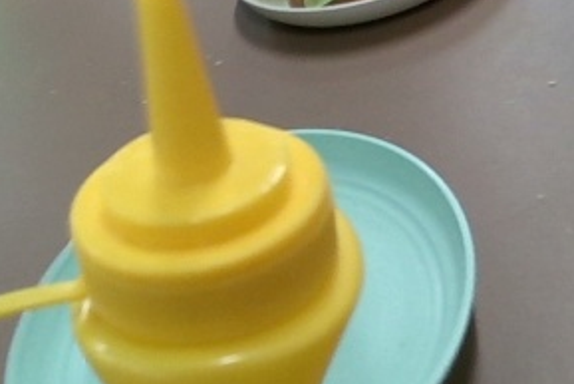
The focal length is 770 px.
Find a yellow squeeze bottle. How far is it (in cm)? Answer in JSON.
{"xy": [217, 249], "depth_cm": 9.2}
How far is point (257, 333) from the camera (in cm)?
9.7
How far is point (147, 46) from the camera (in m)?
0.092
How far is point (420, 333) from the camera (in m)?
0.291
